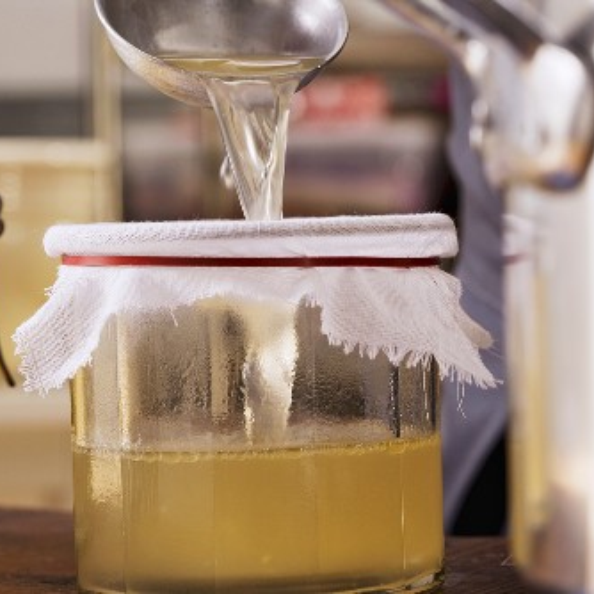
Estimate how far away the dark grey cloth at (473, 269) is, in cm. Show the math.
Opposite edges: (470, 84), (470, 533)
Actual size ≈ 19.9 cm
Size in pixels = 533 − 84 = 449 px
Focal length ≈ 2490 px
Distance = focal length × actual size ÷ size in pixels = 2490 × 19.9 ÷ 449 = 110.4 cm
